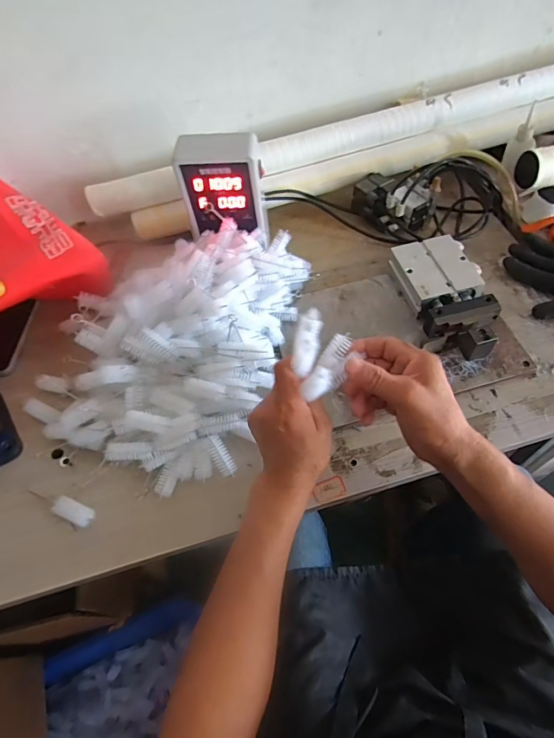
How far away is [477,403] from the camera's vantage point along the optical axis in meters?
0.502

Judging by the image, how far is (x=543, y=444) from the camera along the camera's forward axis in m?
0.636

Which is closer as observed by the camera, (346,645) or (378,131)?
(346,645)

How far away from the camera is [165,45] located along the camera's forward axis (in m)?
0.625

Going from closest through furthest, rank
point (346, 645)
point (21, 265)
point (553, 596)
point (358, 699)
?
point (553, 596) → point (358, 699) → point (346, 645) → point (21, 265)

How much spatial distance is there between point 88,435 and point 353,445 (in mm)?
320

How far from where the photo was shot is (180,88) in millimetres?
664

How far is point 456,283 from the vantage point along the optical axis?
560 mm

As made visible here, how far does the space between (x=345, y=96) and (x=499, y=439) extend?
0.623 m

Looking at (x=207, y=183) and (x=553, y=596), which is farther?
(x=207, y=183)

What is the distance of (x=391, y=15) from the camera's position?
641 millimetres

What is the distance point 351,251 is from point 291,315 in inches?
8.24

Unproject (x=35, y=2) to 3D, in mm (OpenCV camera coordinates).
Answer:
(-313, -479, 581)

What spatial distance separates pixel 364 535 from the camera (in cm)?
109.2

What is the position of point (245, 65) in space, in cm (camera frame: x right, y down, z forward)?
(-4.4, -47.0, 65.6)

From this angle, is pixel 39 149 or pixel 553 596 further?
pixel 39 149

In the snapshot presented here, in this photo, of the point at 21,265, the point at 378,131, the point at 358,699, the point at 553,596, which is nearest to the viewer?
the point at 553,596

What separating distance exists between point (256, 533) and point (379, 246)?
51.7 cm

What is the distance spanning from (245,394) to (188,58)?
0.526 metres

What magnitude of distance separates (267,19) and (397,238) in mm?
366

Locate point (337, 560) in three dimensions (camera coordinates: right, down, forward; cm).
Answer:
(17.3, 53.2, 108.8)

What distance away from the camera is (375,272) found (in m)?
0.650

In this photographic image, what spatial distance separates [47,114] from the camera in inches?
26.21
